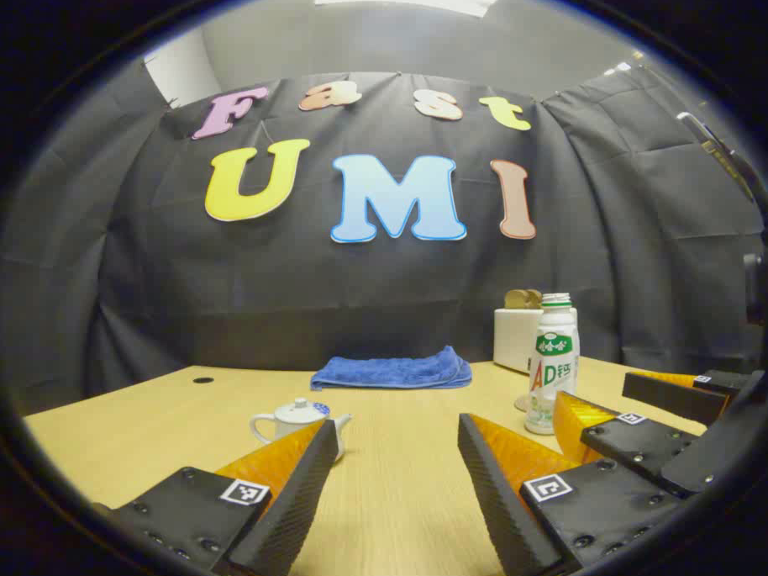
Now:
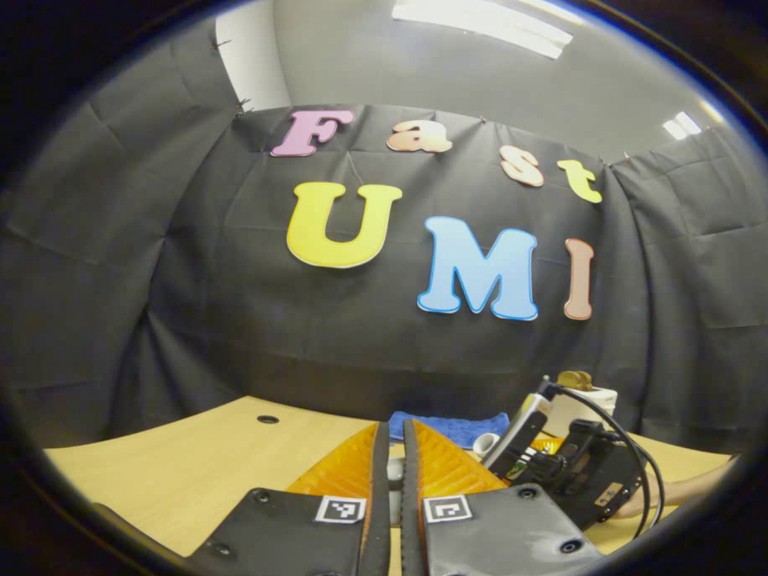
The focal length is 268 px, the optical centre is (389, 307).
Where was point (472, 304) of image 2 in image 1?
[390, 230]
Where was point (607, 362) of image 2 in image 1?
[566, 284]
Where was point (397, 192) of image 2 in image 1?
[305, 142]
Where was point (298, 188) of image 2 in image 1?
[215, 160]
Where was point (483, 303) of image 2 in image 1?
[402, 226]
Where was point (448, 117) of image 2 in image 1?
[362, 75]
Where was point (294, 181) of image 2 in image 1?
[212, 154]
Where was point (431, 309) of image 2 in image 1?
[346, 240]
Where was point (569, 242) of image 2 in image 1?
[494, 163]
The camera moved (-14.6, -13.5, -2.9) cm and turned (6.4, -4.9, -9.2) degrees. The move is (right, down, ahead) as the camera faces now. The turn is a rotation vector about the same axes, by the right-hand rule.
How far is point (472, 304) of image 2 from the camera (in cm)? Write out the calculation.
Match in image 1: (390, 230)
Lens distortion: too large to triangulate
Depth by eye ≈ 74.6 cm
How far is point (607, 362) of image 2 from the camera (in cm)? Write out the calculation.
Match in image 1: (566, 284)
Lens distortion: too large to triangulate
Depth by eye ≈ 73.9 cm
